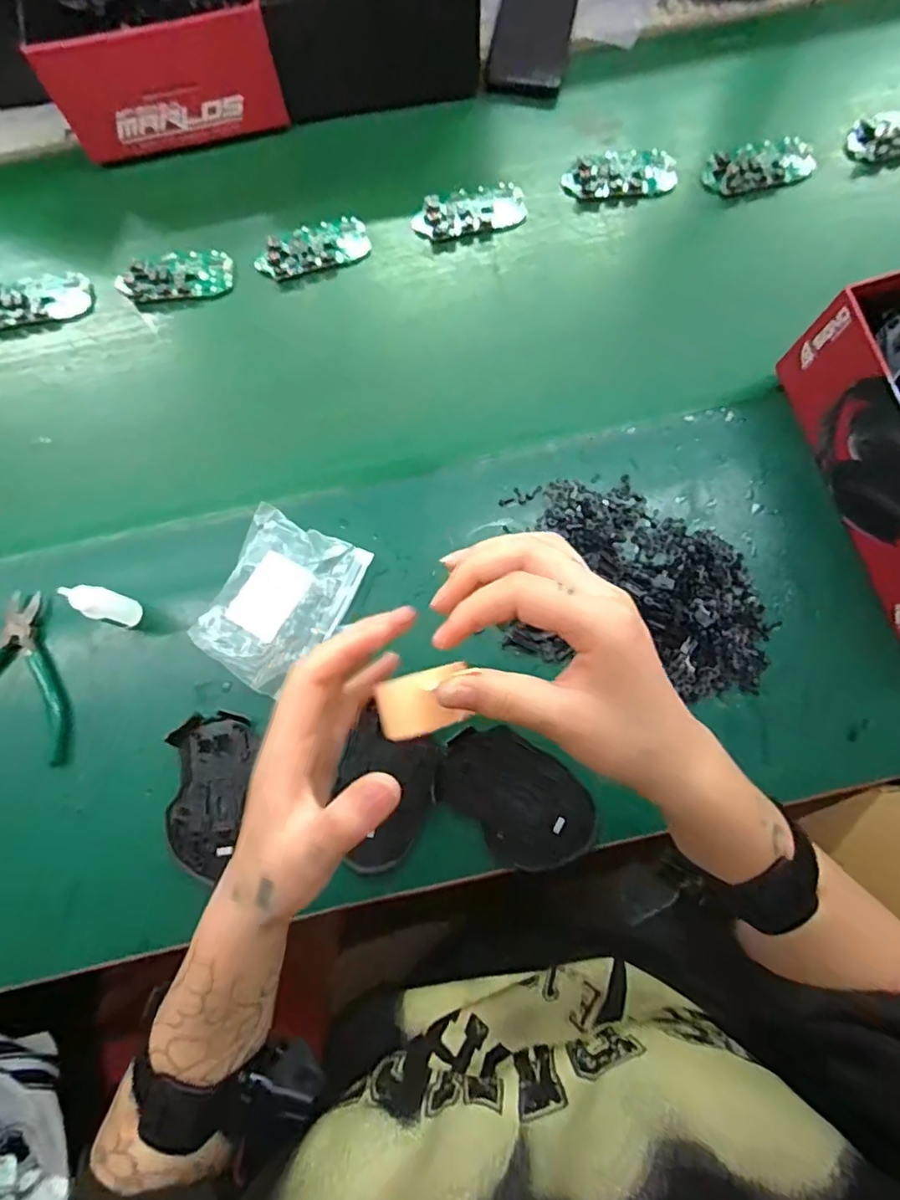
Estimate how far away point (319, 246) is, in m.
0.503
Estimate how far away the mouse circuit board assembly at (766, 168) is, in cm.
52.1
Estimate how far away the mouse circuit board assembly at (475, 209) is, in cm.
51.7
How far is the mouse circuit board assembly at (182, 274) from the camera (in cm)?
50.7
